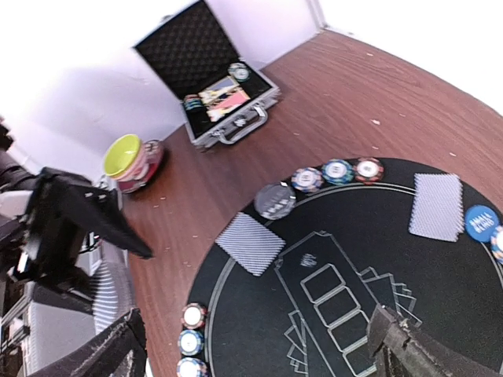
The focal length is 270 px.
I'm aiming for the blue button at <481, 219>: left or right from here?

right

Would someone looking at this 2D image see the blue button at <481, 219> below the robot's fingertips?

no

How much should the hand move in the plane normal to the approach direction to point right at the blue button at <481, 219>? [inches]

right by 11.0, down by 2.0

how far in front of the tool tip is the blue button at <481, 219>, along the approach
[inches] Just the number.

5.8

